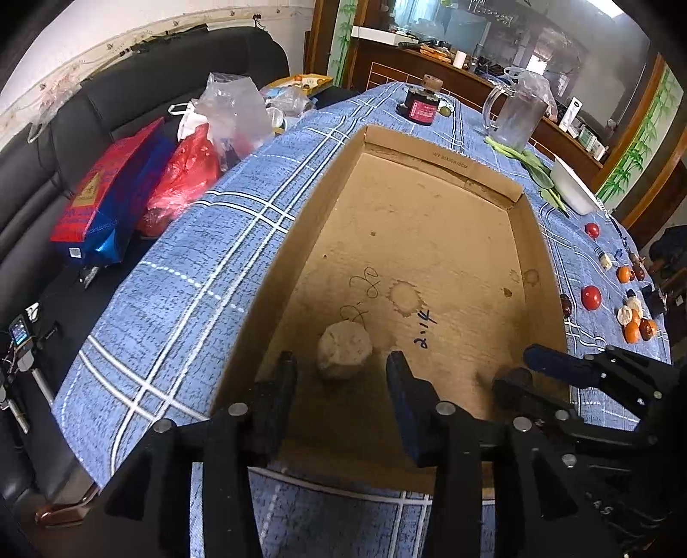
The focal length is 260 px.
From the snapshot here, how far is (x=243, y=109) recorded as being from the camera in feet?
1.700

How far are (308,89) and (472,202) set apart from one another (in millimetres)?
956

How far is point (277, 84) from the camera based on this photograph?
827 millimetres

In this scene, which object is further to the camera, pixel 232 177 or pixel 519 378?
pixel 232 177

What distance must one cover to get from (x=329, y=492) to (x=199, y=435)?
81 mm

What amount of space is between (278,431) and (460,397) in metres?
0.120

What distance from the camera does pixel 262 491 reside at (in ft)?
0.322

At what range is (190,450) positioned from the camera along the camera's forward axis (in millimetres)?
61

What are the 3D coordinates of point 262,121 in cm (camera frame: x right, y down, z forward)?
(-22.1, -46.4, 60.1)

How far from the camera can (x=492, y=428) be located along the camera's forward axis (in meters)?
0.066

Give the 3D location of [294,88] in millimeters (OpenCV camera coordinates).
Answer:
(-175, -737, 754)

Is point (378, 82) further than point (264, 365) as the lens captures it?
Yes

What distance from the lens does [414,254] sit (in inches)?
7.84

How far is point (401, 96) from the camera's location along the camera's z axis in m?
0.425

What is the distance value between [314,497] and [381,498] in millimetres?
37

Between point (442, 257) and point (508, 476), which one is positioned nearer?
point (508, 476)

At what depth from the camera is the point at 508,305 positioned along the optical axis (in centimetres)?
19.1

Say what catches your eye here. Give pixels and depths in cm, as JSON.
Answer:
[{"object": "cloth", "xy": [180, 275], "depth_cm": 14.5}, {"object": "pale fruit", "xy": [343, 350], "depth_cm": 12.0}, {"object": "box", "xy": [429, 241], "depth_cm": 21.1}]
